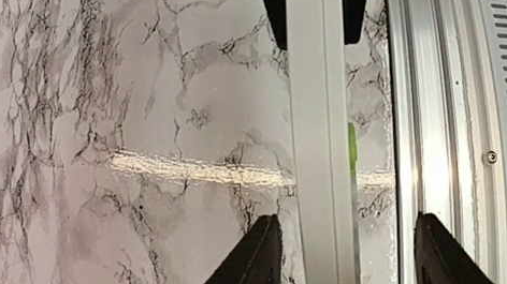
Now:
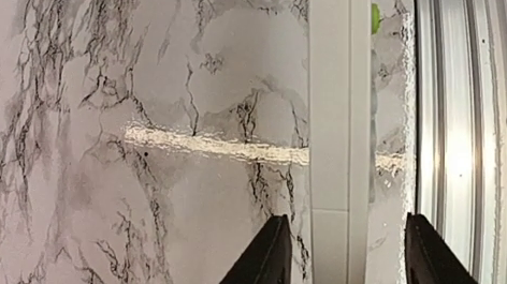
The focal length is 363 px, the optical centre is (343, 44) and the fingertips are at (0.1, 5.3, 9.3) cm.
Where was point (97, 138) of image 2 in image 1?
[92, 193]
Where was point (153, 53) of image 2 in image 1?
[140, 109]
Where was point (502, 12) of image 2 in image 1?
[474, 52]
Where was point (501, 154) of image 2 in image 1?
[477, 191]
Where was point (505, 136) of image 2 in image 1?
[480, 173]
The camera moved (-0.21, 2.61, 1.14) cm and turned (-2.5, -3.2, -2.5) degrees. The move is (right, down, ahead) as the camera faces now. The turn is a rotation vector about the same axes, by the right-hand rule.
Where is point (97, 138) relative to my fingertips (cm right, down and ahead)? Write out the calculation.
In image 1: (92, 193)
Lens distortion: too large to triangulate
Estimated depth ≈ 21.8 cm
Right of the camera ≈ -18.1 cm
Down from the camera ≈ 7.0 cm
From the fingertips = (right, down, depth) - fingertips = (-18.1, 7.0, 21.8) - (0.1, 5.3, 9.3) = (-18.2, 1.7, 12.5) cm
Between the fingers? no
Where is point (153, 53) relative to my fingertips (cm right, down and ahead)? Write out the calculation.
In image 1: (140, 109)
Lens distortion: too large to triangulate
Estimated depth ≈ 24.6 cm
Right of the camera ≈ -14.3 cm
Down from the camera ≈ 0.7 cm
From the fingertips = (right, down, depth) - fingertips = (-14.3, 0.7, 24.6) - (0.1, 5.3, 9.3) = (-14.4, -4.6, 15.3) cm
Between the fingers? no
